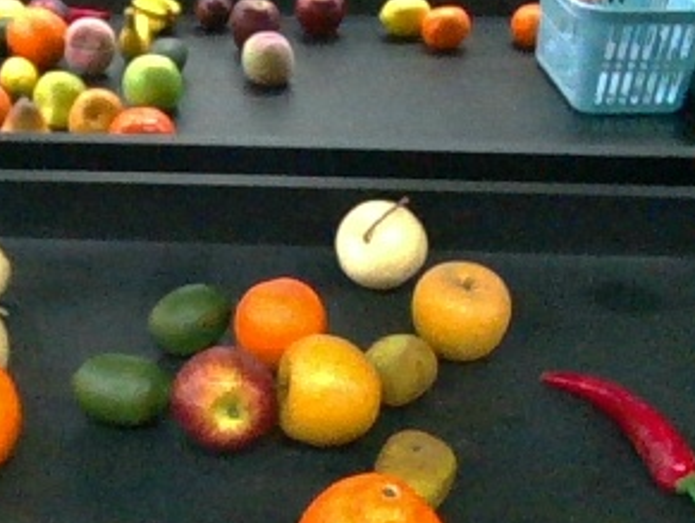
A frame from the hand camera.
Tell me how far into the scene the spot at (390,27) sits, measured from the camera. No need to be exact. From the viewpoint of this photo, the spot at (390,27) is 72 inches away.
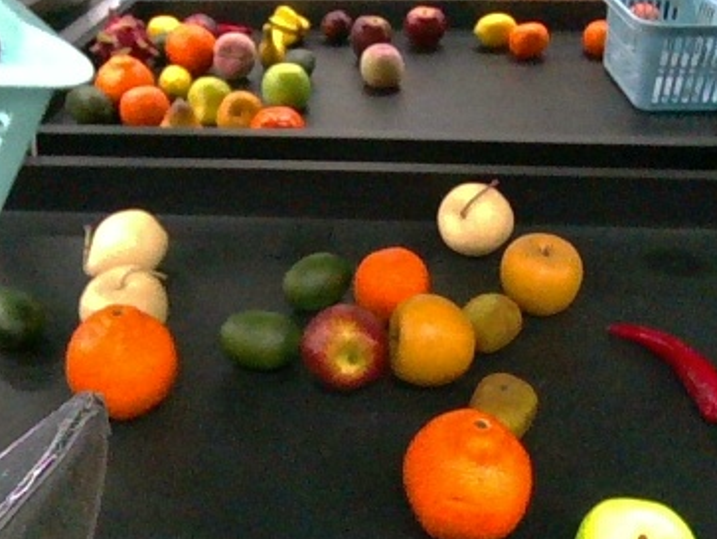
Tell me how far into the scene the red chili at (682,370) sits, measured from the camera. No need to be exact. From the viewpoint of this photo, the red chili at (682,370) is 29 inches away.
